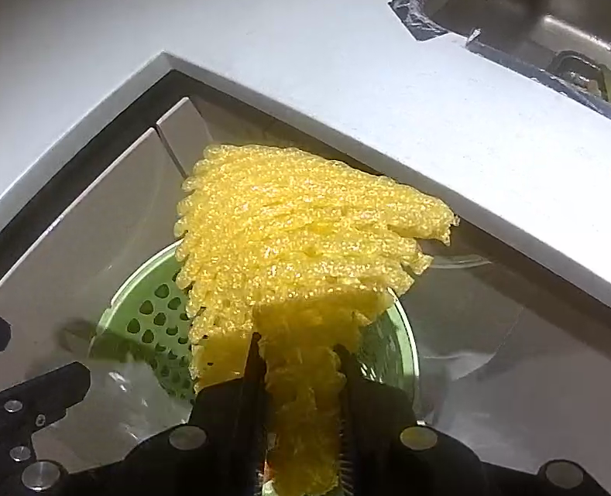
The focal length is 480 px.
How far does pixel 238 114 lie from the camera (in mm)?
314

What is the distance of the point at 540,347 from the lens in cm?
27.2

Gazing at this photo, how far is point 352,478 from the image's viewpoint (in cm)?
7.4

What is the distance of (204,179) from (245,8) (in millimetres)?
206

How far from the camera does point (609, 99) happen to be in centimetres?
45.6

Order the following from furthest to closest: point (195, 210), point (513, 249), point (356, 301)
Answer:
point (513, 249) → point (195, 210) → point (356, 301)

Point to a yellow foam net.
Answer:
(307,244)

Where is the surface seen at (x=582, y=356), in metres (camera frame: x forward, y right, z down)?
(0.243, 0.164, 0.066)

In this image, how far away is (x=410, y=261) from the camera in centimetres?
14.0

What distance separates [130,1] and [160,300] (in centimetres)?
26.7

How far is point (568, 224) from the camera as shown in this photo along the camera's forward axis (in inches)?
7.28

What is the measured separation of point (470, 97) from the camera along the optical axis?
0.23m

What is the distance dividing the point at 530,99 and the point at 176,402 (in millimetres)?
429

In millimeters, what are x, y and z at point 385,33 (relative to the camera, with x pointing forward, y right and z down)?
(264, 49, -129)

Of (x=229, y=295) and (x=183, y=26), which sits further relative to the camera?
(x=183, y=26)

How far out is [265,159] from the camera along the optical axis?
156 mm

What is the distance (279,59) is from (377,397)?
0.23 m

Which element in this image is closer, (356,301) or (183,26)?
(356,301)
